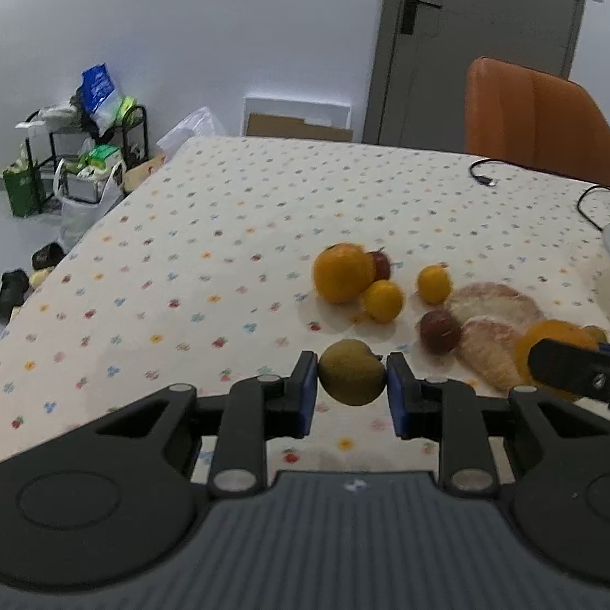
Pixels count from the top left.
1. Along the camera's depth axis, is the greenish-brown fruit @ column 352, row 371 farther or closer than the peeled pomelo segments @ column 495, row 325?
closer
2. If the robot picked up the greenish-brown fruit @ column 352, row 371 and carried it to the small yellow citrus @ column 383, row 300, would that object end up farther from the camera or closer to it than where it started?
farther
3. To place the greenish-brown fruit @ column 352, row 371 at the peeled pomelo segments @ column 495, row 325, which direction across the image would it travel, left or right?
right
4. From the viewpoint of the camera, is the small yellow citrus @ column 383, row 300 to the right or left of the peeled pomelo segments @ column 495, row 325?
left
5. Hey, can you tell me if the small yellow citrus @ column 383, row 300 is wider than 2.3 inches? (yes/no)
no
